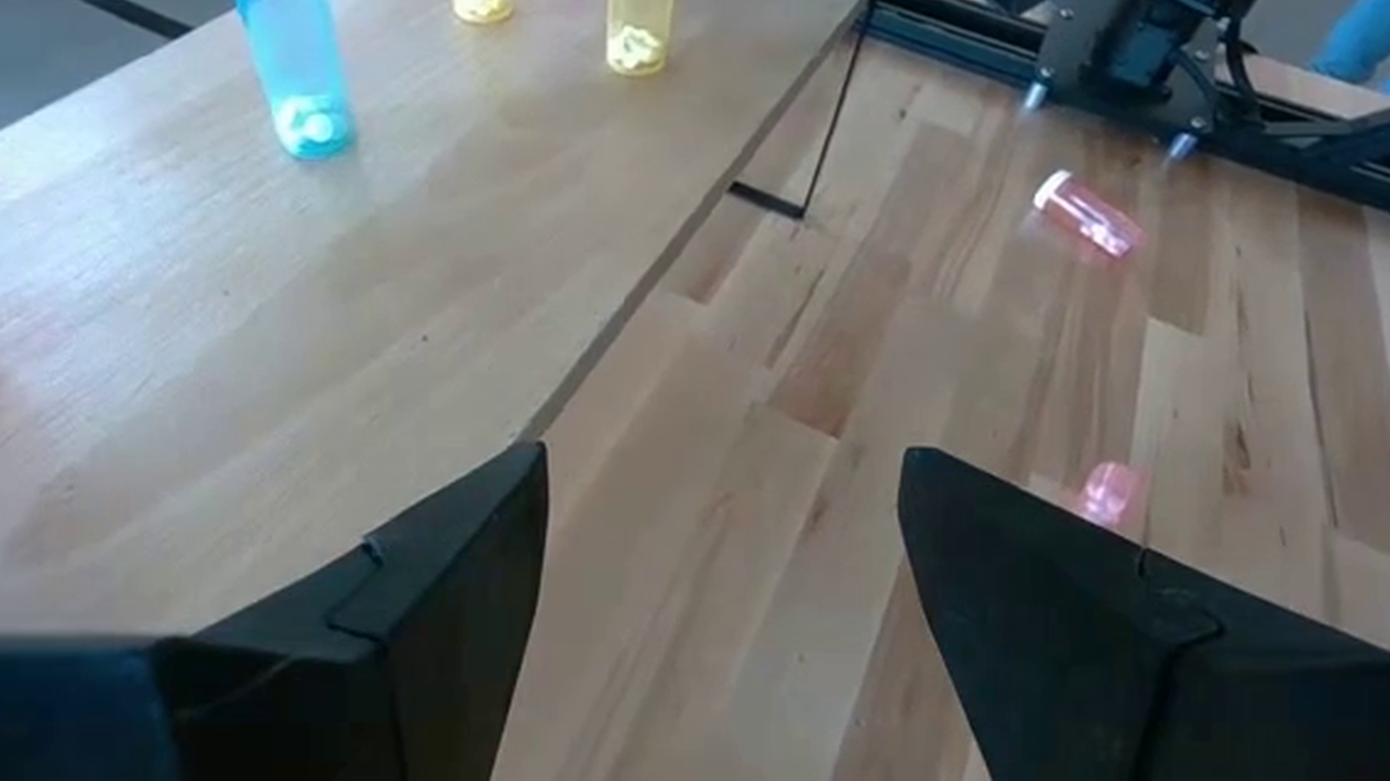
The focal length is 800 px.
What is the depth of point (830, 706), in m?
0.29
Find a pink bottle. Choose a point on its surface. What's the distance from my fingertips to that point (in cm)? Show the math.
Where the fingertips would meet: at (741, 486), depth ≈ 11.0 cm
Pink bottle: at (1073, 206), depth ≈ 48.7 cm
Ahead = object depth - fingertip depth = 48.7 - 11.0 = 37.7 cm
Right of the fingertips ≈ 24.0 cm
Down from the fingertips ≈ -10.6 cm
Straight-line distance = √(ahead² + right² + down²) = √(37.7² + 24.0² + (-10.6)²) = 45.9 cm
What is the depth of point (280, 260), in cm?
21.4
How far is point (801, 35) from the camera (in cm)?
32.0
